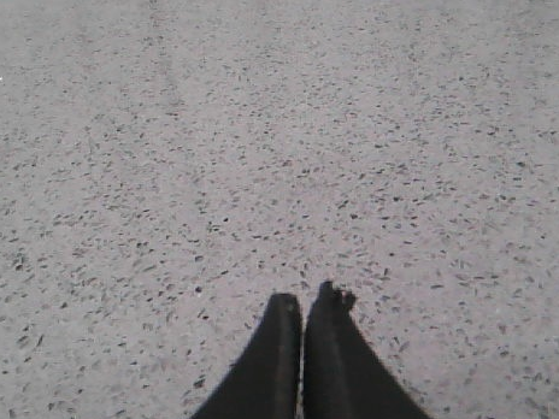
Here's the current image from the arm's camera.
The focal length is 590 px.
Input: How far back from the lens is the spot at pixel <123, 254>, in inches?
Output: About 8.1 in
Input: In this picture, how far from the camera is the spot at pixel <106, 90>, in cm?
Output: About 30.2 cm
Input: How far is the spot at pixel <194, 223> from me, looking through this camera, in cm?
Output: About 21.3 cm
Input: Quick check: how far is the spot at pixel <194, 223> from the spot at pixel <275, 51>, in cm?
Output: About 14.1 cm
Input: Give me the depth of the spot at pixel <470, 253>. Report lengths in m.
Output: About 0.185 m
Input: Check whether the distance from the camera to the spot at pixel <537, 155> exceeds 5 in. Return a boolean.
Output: True
